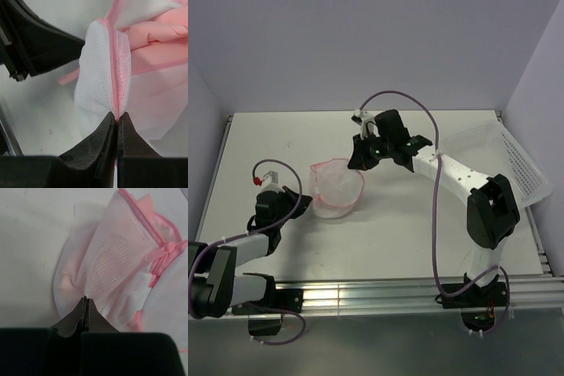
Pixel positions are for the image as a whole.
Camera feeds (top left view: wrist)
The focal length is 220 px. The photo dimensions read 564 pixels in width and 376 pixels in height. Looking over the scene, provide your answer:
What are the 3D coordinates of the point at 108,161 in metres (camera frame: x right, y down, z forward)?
(0.005, 0.022, 0.075)

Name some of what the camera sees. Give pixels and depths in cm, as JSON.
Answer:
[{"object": "light-pink bra", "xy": [168, 29], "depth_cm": 24.5}]

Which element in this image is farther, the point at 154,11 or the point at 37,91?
the point at 37,91

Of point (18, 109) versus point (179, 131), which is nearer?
point (179, 131)

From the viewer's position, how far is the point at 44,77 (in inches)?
16.98

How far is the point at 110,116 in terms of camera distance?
5.18 inches

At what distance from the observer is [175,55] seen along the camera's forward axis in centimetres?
24.3

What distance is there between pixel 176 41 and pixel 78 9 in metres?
0.204

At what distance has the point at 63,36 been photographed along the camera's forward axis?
0.292m

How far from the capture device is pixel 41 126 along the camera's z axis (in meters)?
0.430

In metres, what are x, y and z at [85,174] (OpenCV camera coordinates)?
(-0.002, 0.016, 0.044)

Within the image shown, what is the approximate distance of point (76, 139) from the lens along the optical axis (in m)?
0.383

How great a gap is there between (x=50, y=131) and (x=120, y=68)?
29.4 cm

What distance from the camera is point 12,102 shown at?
1.566ft

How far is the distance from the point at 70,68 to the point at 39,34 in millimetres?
121

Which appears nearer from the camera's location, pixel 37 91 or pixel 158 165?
pixel 158 165

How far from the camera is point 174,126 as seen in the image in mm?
291

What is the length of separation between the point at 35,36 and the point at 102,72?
154mm
